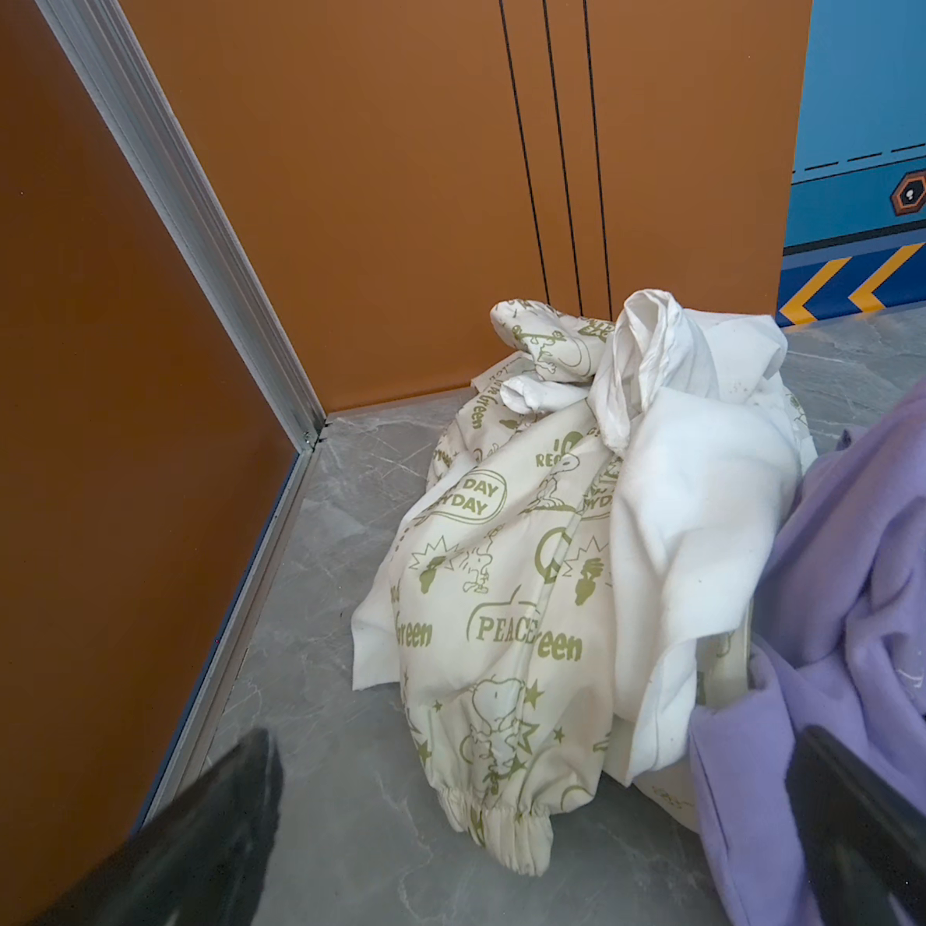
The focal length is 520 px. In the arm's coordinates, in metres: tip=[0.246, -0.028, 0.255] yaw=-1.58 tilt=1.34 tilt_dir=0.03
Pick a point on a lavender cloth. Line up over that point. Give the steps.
Lavender cloth: pixel (917, 586)
Going straight down, the gripper lands: below the image
Error right in the image ≈ 0.109 m
Error up in the image ≈ 0.057 m
Image right, in the arm's axes = (cos(yaw), sin(yaw)) = (cos(-1.58), sin(-1.58)) = (-0.009, -1.000)
Image up, in the arm's axes = (-sin(yaw), cos(yaw)) = (1.000, -0.009)
Move = error right × image right + error up × image up = 0.109 × (-0.009, -1.000) + 0.057 × (1.000, -0.009) = (0.056, -0.110) m
Goal = tip + move = (0.246, -0.028) + (0.056, -0.110) = (0.302, -0.138) m
Distance to move = √(0.056² + (-0.110)²) = 0.123 m
Lined up before moving (within 0.02 m)? 0.123 ≥ 0.02, so no
